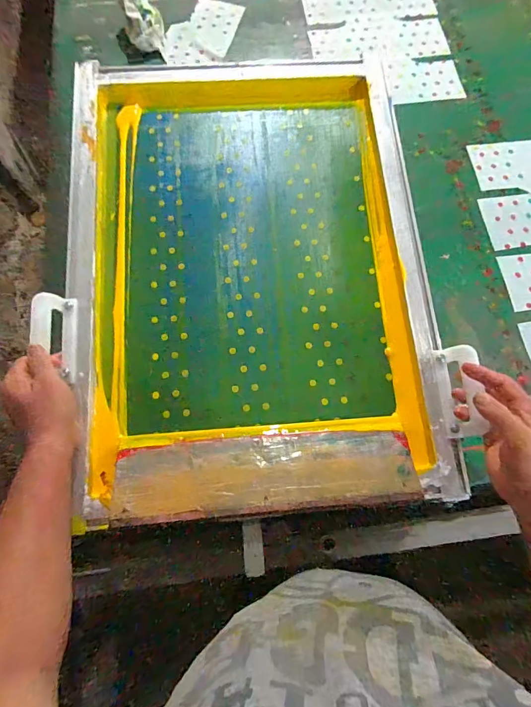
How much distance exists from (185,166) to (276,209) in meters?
0.176

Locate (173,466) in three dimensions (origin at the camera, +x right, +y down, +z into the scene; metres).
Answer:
(-0.118, 0.145, 0.505)

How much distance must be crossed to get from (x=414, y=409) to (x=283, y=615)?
12.35 inches

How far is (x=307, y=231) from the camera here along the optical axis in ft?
2.094

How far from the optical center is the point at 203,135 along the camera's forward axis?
0.682 m

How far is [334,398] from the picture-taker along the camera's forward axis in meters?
0.571

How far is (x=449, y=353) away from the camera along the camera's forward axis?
1.817ft

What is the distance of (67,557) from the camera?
0.439 meters

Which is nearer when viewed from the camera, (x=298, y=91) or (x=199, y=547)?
(x=199, y=547)

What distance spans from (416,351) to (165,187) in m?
0.478

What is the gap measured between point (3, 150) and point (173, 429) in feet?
5.631

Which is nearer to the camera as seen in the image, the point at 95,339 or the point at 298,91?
the point at 95,339

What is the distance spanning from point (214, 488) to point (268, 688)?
0.756 feet

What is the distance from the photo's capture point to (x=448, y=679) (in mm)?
317

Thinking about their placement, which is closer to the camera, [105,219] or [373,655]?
[373,655]

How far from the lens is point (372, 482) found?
1.630 feet

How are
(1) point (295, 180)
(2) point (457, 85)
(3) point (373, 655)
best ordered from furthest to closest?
1. (2) point (457, 85)
2. (1) point (295, 180)
3. (3) point (373, 655)

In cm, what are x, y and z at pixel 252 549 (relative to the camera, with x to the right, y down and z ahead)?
(-1.6, 23.8, 47.8)

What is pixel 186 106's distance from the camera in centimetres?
69.2

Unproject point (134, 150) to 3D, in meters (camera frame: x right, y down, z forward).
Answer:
(-0.222, -0.343, 0.666)

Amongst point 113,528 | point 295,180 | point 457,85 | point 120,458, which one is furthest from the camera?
point 457,85

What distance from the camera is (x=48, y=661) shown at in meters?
0.382

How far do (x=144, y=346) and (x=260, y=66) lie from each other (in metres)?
0.530
